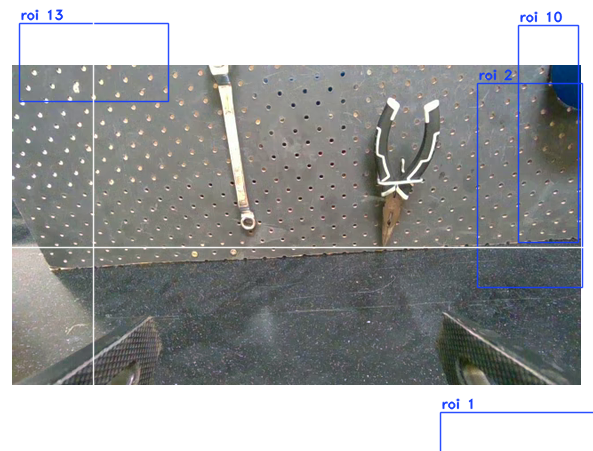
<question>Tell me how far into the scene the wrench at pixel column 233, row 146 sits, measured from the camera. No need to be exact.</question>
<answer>32 centimeters.</answer>
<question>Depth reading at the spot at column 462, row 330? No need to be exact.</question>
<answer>8 centimeters.</answer>
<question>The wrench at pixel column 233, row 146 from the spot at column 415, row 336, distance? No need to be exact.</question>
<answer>26 centimeters.</answer>
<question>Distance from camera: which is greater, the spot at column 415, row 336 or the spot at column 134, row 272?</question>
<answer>The spot at column 134, row 272.</answer>
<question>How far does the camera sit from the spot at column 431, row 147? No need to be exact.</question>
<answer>28 centimeters.</answer>
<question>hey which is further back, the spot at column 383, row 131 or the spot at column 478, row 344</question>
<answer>The spot at column 383, row 131.</answer>
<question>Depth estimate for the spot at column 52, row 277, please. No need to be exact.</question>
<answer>39 centimeters.</answer>
